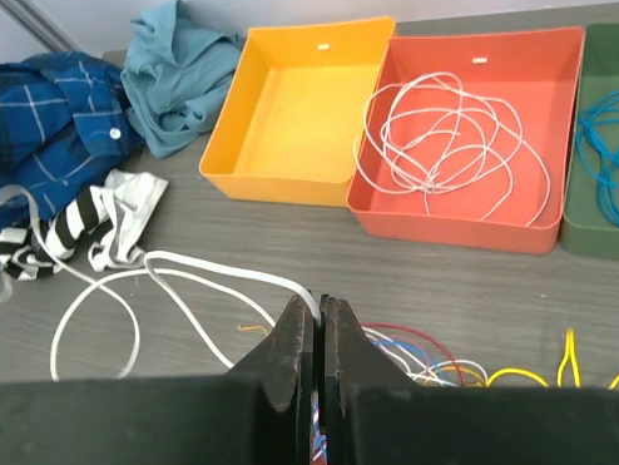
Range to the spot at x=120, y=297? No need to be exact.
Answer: 58 cm
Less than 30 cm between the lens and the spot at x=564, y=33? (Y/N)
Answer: N
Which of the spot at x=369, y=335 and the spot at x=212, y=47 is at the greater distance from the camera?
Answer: the spot at x=212, y=47
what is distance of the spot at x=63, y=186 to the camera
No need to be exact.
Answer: 61 cm
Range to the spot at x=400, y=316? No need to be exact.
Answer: 45 cm
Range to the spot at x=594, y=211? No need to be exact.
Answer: 42 cm
